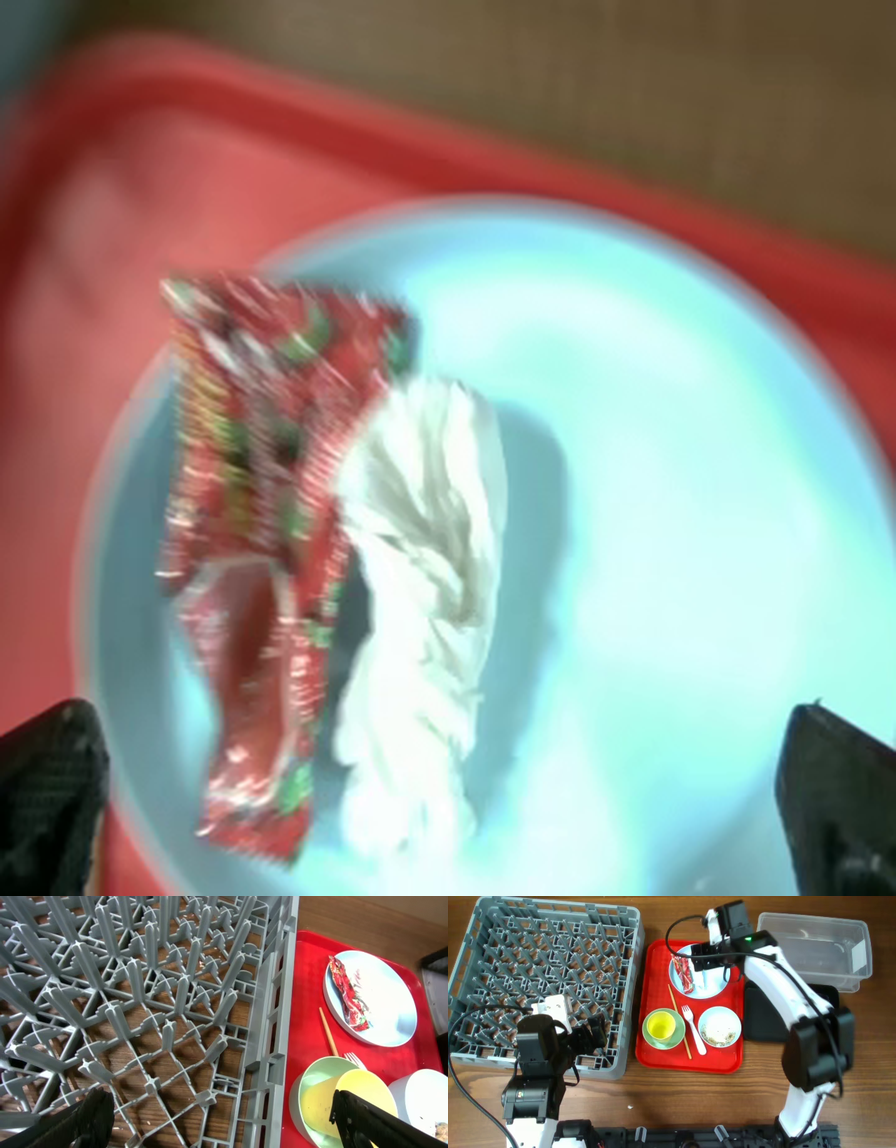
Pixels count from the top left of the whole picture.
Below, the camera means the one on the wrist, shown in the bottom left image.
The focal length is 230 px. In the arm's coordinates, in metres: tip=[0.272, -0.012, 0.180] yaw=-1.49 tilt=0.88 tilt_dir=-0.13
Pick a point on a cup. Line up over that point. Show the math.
Cup: at (374, 1088)
Spot straight below the gripper: (185, 1112)
Error right in the image ≈ 0.199 m
Error up in the image ≈ 0.024 m
Image right, in the arm's axes = (cos(yaw), sin(yaw)) = (cos(-1.49), sin(-1.49)) = (0.081, -0.997)
Image up, in the arm's axes = (-sin(yaw), cos(yaw)) = (0.997, 0.081)
Move = error right * image right + error up * image up = 0.199 * (0.081, -0.997) + 0.024 * (0.997, 0.081) = (0.040, -0.196) m
Target = tip + move = (0.272, -0.012) + (0.040, -0.196) = (0.312, -0.208) m
Distance to move = sqrt(0.040^2 + (-0.196)^2) = 0.200 m
Lined up already (within 0.02 m)? 0.200 >= 0.02, so no
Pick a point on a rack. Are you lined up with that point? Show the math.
Rack: at (161, 1001)
Spot straight below the gripper: (185, 1112)
Error right in the image ≈ -0.041 m
Error up in the image ≈ 0.139 m
Image right, in the arm's axes = (cos(yaw), sin(yaw)) = (cos(-1.49), sin(-1.49)) = (0.081, -0.997)
Image up, in the arm's axes = (-sin(yaw), cos(yaw)) = (0.997, 0.081)
Move = error right * image right + error up * image up = -0.041 * (0.081, -0.997) + 0.139 * (0.997, 0.081) = (0.135, 0.052) m
Target = tip + move = (0.272, -0.012) + (0.135, 0.052) = (0.407, 0.040) m
Distance to move = sqrt(0.135^2 + 0.052^2) = 0.145 m
Lined up (within 0.02 m)? 0.145 >= 0.02, so no
